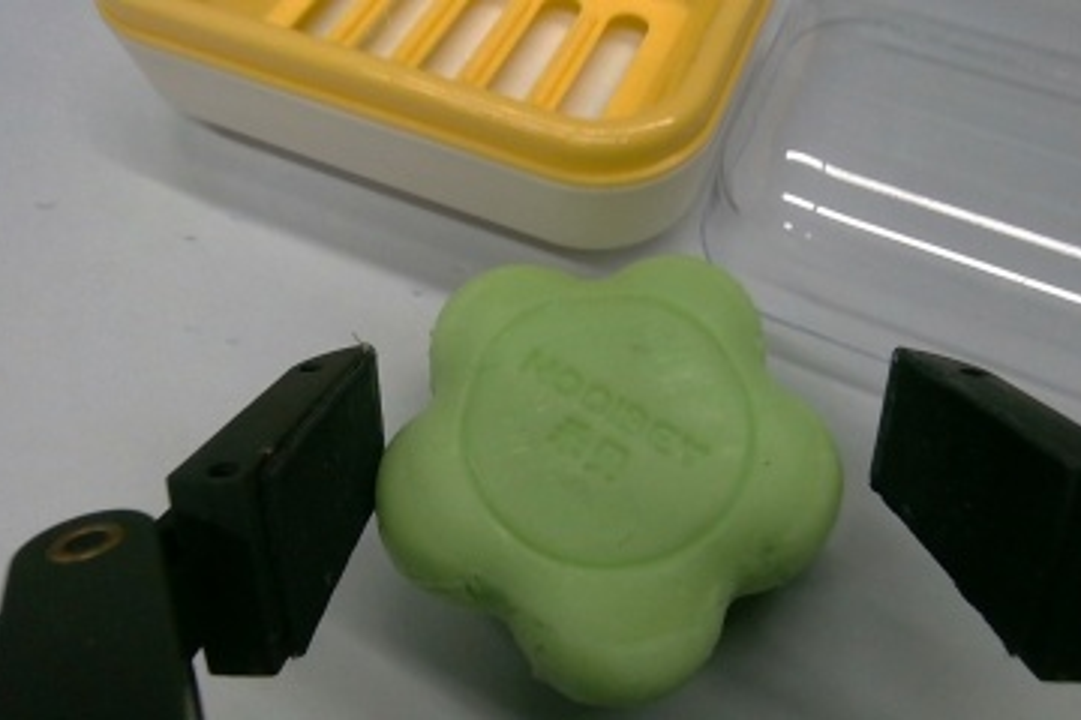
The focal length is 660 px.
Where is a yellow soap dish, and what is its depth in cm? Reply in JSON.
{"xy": [448, 91], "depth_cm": 11.0}
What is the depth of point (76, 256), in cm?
13.9
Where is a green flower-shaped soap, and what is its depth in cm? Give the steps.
Position in the image: (614, 463)
Edge pixels: (446, 303), (739, 596)
Apparent size = √((739 - 446)² + (596 - 303)²) = 414 px
Real size ≈ 5.7 cm
Distance from the camera = focal length · real size / apparent size = 660 · 5.7 / 414 = 9.1 cm
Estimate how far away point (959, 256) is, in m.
0.14
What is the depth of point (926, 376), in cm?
8.5
